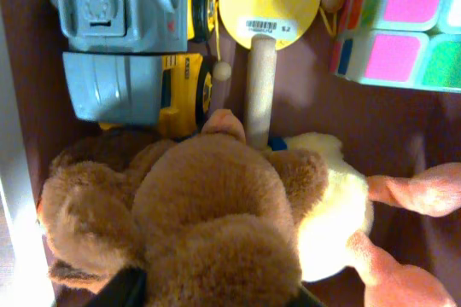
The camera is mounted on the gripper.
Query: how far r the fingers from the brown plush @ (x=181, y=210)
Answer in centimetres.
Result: The brown plush @ (x=181, y=210) is 2.6 centimetres away.
